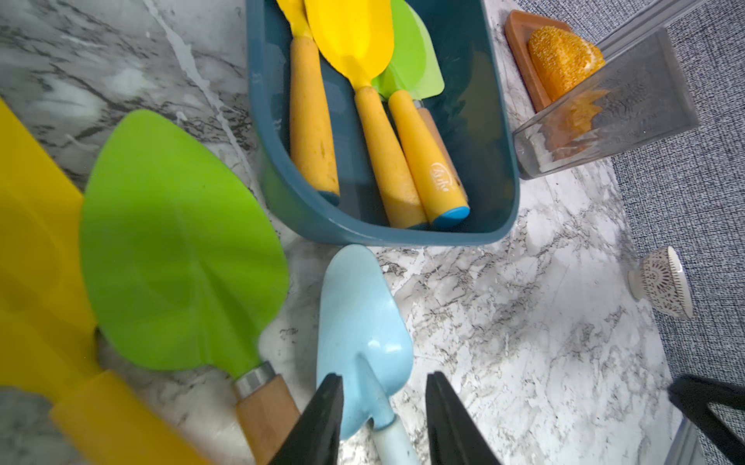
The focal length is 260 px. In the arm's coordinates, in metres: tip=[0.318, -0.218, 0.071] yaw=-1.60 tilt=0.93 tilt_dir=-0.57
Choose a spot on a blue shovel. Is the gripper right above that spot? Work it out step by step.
Blue shovel: pixel (366, 347)
Spot straight below the gripper: (334, 368)
Offset right in the image: about 0.016 m
Offset up in the image: about 0.008 m
Image right, in the arm's axes = (cos(yaw), sin(yaw)) = (cos(-1.60), sin(-1.60)) = (-0.029, -1.000)
Image up, in the arm's axes = (-sin(yaw), cos(yaw)) = (1.000, -0.029)
Move = offset right * image right + offset up * image up = 0.016 * (-0.029, -1.000) + 0.008 * (1.000, -0.029) = (0.008, -0.016) m
New position = tip + move = (0.318, -0.218) + (0.008, -0.016) = (0.326, -0.234) m
Length of the move = sqrt(0.008^2 + (-0.016)^2) = 0.018 m
Lined up (within 0.02 m)? 0.018 < 0.02, so yes
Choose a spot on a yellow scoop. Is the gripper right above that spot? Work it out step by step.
Yellow scoop: pixel (99, 414)
Spot straight below the gripper: (334, 368)
Offset right in the image: about -0.080 m
Offset up in the image: about -0.005 m
Image right, in the arm's axes = (cos(yaw), sin(yaw)) = (cos(-1.60), sin(-1.60)) = (-0.029, -1.000)
Image up, in the arm's axes = (-sin(yaw), cos(yaw)) = (1.000, -0.029)
Move = offset right * image right + offset up * image up = -0.080 * (-0.029, -1.000) + (-0.005) * (1.000, -0.029) = (-0.003, 0.080) m
New position = tip + move = (0.318, -0.218) + (-0.003, 0.080) = (0.315, -0.138) m
Length of the move = sqrt((-0.003)^2 + 0.080^2) = 0.080 m
Lined up (within 0.02 m)? 0.080 >= 0.02, so no
